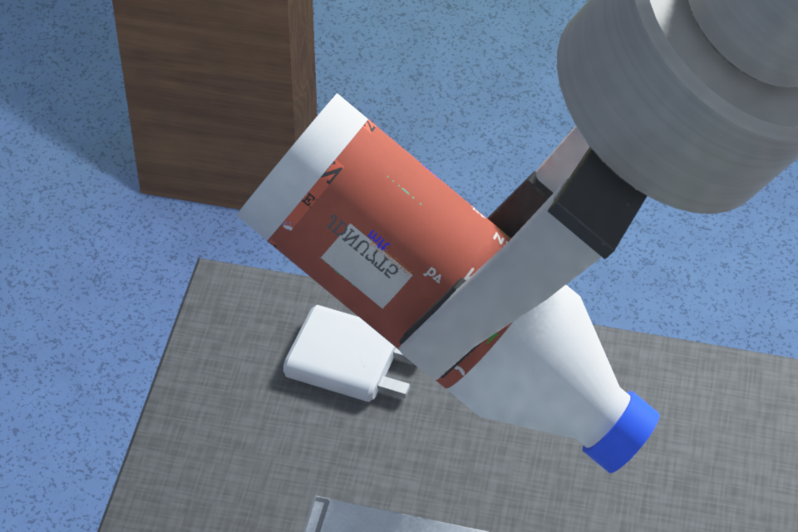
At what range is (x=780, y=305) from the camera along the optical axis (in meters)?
2.099

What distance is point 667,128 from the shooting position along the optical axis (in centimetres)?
57.8

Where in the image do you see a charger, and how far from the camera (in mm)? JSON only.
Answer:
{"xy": [343, 356], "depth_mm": 937}

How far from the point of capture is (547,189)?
2.349 ft

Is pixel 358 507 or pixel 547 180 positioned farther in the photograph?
pixel 547 180

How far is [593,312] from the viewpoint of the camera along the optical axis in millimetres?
2091

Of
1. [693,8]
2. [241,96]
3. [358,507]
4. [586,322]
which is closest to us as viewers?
[693,8]

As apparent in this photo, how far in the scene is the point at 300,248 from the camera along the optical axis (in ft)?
2.299

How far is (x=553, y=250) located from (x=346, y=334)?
355 millimetres

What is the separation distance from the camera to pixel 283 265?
2.132 m

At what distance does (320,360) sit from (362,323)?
3.1 cm

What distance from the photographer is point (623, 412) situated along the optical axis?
0.716 meters

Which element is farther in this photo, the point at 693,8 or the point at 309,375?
the point at 309,375

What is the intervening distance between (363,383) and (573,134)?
0.853 ft

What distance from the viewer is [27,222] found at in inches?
85.49

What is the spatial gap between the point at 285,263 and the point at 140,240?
0.558 feet

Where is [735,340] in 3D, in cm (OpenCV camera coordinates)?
(36.7, 8.1, 206.7)

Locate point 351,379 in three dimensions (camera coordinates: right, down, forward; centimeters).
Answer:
(-2.3, 5.6, 92.8)
